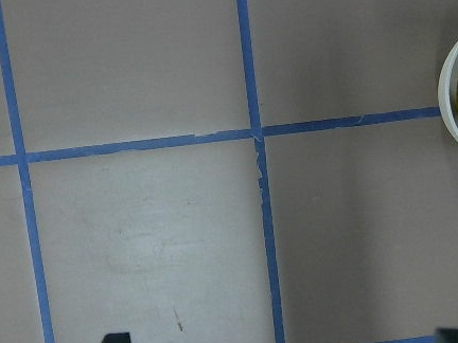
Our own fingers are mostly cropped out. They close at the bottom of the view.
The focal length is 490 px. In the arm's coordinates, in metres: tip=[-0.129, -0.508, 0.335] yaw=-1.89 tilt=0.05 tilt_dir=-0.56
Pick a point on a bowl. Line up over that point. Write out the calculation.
Bowl: at (447, 110)
Spot straight below the gripper: (252, 200)
Error right in the image ≈ 0.175 m
Error up in the image ≈ 0.084 m
Image right, in the arm's axes = (cos(yaw), sin(yaw)) = (cos(-1.89), sin(-1.89)) = (-0.314, -0.949)
Image up, in the arm's axes = (-sin(yaw), cos(yaw)) = (0.949, -0.314)
Move = error right * image right + error up * image up = 0.175 * (-0.314, -0.949) + 0.084 * (0.949, -0.314) = (0.025, -0.192) m
Target = tip + move = (-0.129, -0.508) + (0.025, -0.192) = (-0.104, -0.700) m
Length of the move = sqrt(0.025^2 + (-0.192)^2) = 0.194 m
Lined up before moving (within 0.02 m)? 0.194 >= 0.02, so no
